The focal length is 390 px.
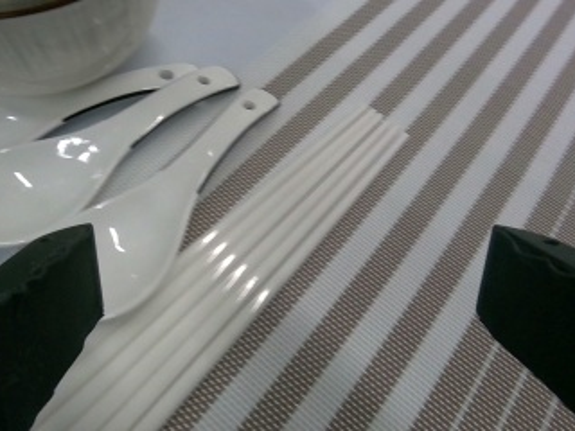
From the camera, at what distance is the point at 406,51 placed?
225mm

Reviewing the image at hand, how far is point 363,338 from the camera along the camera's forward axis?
14.8cm

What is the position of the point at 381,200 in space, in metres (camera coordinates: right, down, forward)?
(0.041, -0.007, 0.177)

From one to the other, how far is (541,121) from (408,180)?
0.091 m

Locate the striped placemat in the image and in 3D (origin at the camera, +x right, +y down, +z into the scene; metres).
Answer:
(450, 180), at (0.075, -0.016, 0.189)

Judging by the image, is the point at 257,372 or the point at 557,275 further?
the point at 257,372

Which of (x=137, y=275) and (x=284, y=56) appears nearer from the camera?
(x=137, y=275)

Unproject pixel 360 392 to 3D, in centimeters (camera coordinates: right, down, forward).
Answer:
(2.5, 6.2, 13.9)

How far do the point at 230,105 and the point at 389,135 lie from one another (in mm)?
77

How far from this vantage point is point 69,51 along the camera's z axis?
13.1 cm

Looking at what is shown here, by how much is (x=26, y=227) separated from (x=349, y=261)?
12.3 centimetres

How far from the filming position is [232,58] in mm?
201

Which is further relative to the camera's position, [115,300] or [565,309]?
[115,300]

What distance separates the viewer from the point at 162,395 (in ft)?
0.408

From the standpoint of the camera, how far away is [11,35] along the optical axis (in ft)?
0.372

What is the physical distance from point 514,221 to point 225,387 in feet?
0.474

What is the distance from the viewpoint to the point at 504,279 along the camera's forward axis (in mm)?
81

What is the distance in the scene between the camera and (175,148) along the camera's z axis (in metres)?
0.170
